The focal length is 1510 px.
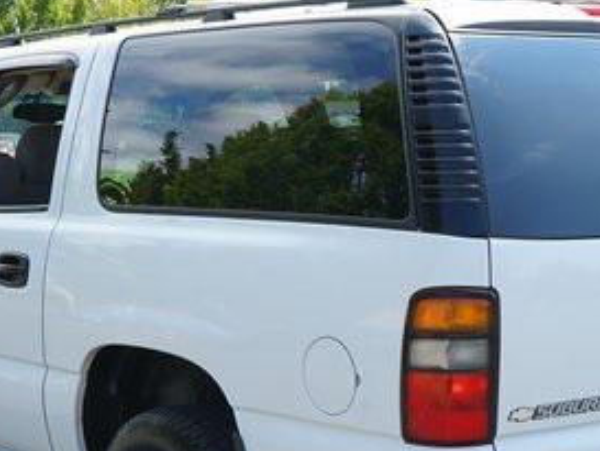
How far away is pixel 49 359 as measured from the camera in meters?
4.99

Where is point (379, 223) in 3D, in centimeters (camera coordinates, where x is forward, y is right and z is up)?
(392, 20, 1)

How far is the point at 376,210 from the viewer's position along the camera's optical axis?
3945mm

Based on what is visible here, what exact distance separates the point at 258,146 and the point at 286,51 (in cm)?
29

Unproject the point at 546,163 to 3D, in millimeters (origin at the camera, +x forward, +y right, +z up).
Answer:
(3996, 649, 162)

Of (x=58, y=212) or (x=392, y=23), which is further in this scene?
(x=58, y=212)

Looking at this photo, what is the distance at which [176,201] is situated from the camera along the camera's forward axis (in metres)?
4.64

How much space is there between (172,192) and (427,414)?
1.31 metres

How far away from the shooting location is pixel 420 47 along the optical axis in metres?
4.01

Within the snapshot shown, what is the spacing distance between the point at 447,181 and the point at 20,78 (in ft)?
7.69

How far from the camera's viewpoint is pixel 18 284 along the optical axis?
16.8 ft

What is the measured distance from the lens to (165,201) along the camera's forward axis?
4685 millimetres

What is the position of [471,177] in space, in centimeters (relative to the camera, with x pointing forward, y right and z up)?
(382, 43, 12)

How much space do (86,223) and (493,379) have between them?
5.58ft

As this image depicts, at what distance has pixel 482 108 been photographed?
3.98 meters

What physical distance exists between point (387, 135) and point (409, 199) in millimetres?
216

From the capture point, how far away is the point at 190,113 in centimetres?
473

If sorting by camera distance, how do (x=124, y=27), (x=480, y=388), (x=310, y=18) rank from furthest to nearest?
(x=124, y=27), (x=310, y=18), (x=480, y=388)

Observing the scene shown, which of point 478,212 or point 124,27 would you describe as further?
point 124,27

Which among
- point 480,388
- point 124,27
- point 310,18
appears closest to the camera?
point 480,388

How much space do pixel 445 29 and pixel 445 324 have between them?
833 millimetres

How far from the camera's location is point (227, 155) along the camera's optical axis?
4.52 m
